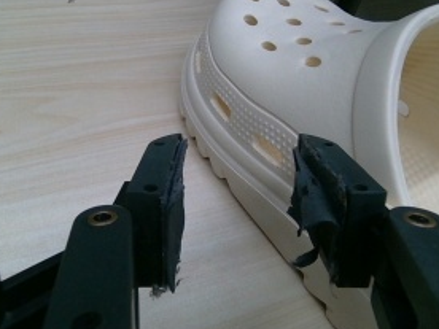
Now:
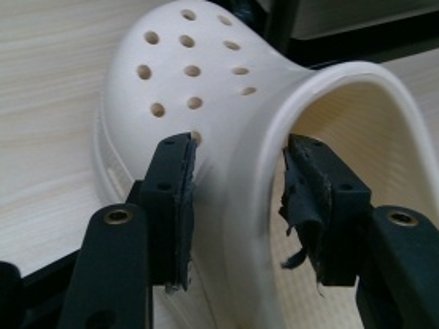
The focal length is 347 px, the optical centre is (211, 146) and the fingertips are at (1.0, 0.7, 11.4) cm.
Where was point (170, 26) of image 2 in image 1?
out of view
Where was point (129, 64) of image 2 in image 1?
[236, 14]
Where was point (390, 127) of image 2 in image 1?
out of view
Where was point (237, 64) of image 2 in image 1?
[331, 20]
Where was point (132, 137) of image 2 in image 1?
[247, 65]
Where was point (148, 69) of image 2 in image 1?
[254, 18]
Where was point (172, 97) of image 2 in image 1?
[281, 38]
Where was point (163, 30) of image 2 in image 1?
out of view
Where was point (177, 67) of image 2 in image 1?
[279, 18]
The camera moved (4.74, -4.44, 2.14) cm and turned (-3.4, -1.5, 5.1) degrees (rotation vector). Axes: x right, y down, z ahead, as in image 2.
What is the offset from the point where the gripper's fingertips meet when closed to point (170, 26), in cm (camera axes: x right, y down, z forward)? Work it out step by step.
Same point in image 1: out of view, so can't triangulate
Estimated depth ≈ 16.6 cm
Right of the camera = (x − centre x) × depth / focal length = (170 − 211) × 16.6 / 347 = -2.0 cm
Down from the camera = (y − centre y) × depth / focal length = (26 − 146) × 16.6 / 347 = -5.7 cm
Offset = (right, down, depth) − fingertips = (-2.0, -5.7, 16.6) − (1.0, 0.7, 11.4) = (-3.0, -6.4, 5.2) cm
Between the fingers? no
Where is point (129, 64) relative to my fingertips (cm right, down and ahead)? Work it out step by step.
Same point in image 1: (236, 14)
Lens distortion: small
Without the rotation = (236, 14) rotated by (3.4, 1.5, -5.1) degrees = (233, -13)
Shift in x = 233 − 129 = 104 px
Pixels from centre = 233 − 211 = 22 px
Depth = (focal length × move right − pixels from centre × move ahead) / shift = (347 × 4.74 − 22 × 2.14) / 104 = (1644.78 − 47.08) / 104 = 1597.7 / 104 = 15.4 cm
Right of the camera = (x − centre x) × depth / focal length = (129 − 211) × 15.4 / 347 = -3.6 cm
Down from the camera = (y − centre y) × depth / focal length = (64 − 146) × 15.4 / 347 = -3.6 cm
Offset = (right, down, depth) − fingertips = (-3.6, -3.6, 15.4) − (1.0, 0.7, 11.4) = (-4.6, -4.3, 4.0) cm
Between the fingers? no
